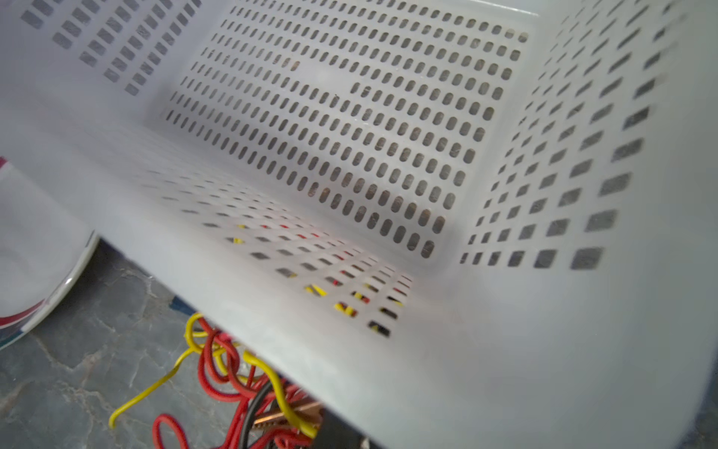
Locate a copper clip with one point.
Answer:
[287,421]

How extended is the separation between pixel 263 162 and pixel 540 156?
175 millimetres

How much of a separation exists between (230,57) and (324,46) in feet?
0.284

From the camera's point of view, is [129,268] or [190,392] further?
[129,268]

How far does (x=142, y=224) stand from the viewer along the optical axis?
2.69 inches

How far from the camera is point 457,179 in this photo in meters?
0.163

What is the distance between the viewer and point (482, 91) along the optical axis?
17.5cm

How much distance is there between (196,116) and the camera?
211mm

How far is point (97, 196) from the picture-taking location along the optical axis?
0.243ft

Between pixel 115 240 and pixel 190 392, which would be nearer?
pixel 115 240

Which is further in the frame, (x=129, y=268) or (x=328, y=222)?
(x=129, y=268)

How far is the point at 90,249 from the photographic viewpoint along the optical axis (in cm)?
17.4

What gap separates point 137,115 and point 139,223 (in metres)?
0.205

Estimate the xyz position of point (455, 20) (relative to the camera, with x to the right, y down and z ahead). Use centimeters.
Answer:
(7.0, -14.0, 19.2)

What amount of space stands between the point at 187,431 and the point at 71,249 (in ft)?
0.529

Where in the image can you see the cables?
[233, 372]

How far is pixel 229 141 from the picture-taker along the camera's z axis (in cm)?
19.9

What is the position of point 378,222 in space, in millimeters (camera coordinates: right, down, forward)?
(10, 4, 164)

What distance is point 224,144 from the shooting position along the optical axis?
201 millimetres
